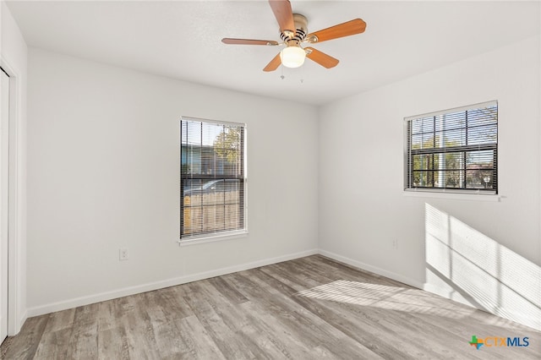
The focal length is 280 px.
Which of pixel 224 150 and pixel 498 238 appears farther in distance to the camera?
pixel 224 150

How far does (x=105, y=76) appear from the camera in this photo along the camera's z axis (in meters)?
3.04

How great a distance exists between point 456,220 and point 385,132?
1387mm

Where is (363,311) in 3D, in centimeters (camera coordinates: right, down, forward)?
(93, 130, 277)

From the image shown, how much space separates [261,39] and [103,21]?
4.22 ft

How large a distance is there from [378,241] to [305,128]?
2111mm

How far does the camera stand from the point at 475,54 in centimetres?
282

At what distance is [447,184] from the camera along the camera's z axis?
321cm

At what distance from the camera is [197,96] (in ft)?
12.0

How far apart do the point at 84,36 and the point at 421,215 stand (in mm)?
3955

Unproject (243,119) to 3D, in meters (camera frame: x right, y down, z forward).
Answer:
(-0.40, -0.87, 4.04)

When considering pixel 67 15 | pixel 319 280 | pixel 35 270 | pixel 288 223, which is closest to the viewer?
pixel 67 15

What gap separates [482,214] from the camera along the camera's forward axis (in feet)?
9.29

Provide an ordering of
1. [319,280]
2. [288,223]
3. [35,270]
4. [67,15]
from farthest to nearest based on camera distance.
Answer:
[288,223]
[319,280]
[35,270]
[67,15]

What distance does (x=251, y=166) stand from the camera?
412 centimetres

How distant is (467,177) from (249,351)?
281 cm

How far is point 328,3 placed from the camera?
200 centimetres

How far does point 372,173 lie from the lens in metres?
3.94

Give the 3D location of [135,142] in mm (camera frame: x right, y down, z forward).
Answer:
(-1554, -434, 3219)

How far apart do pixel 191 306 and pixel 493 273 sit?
302 cm

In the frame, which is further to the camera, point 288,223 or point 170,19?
point 288,223

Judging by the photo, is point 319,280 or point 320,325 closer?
point 320,325

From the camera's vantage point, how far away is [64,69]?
283 cm
